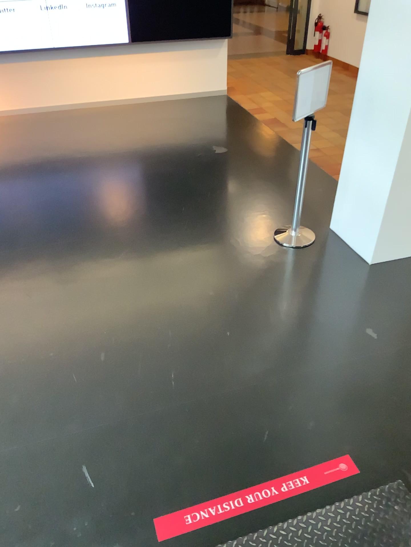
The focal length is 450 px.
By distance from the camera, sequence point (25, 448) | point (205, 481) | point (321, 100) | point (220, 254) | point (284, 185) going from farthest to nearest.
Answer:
point (284, 185)
point (220, 254)
point (321, 100)
point (25, 448)
point (205, 481)

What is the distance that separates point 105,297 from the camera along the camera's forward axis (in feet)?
10.8

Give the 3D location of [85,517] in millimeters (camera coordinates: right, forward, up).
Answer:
(-529, 2020, -1111)

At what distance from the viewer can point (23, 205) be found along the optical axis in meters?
4.47

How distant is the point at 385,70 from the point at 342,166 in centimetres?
88

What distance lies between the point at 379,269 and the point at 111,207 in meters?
2.51

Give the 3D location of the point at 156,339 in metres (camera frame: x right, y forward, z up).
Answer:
(-0.31, 2.94, -0.47)

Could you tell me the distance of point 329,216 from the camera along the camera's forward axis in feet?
13.8

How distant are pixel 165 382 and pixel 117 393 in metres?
0.27

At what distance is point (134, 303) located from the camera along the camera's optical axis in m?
3.23

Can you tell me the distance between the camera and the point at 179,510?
2043mm

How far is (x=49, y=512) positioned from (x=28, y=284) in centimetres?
180

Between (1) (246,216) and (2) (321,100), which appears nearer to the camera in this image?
(2) (321,100)

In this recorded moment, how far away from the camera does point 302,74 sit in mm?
3359

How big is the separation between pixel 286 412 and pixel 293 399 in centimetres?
10

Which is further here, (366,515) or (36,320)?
(36,320)

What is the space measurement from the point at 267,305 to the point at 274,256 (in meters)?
0.62

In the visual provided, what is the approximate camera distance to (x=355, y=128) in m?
3.42

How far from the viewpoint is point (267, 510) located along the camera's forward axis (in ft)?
6.70

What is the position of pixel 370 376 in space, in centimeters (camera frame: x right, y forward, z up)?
(97, 267, -64)

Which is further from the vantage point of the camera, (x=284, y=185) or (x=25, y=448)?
(x=284, y=185)

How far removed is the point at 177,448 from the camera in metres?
2.30

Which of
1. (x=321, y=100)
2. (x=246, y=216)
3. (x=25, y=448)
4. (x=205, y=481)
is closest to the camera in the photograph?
(x=205, y=481)
